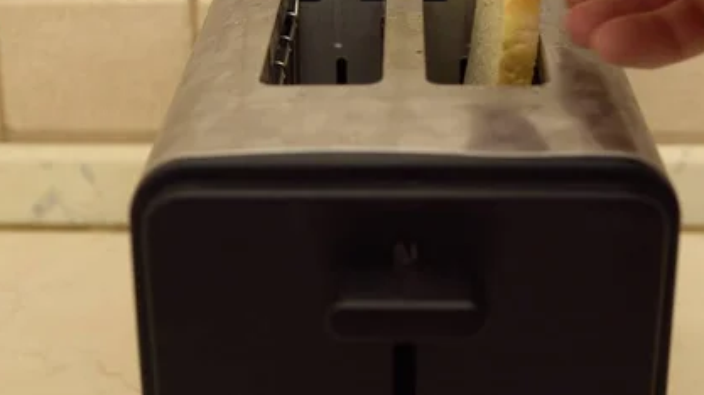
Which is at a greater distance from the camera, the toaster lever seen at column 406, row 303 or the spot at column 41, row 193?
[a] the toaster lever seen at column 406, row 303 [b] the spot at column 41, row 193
[b] the spot at column 41, row 193
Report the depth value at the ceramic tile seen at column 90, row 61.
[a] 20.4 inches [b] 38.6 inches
[b] 38.6 inches
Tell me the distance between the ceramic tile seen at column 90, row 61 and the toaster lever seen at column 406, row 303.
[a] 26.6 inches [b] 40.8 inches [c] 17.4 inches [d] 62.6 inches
[c] 17.4 inches
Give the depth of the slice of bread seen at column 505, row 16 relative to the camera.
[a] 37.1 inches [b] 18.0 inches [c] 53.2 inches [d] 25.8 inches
[d] 25.8 inches
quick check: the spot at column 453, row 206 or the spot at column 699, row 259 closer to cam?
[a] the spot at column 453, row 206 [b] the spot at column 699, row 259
[a] the spot at column 453, row 206
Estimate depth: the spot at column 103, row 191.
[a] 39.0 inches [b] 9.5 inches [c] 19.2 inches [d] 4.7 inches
[a] 39.0 inches
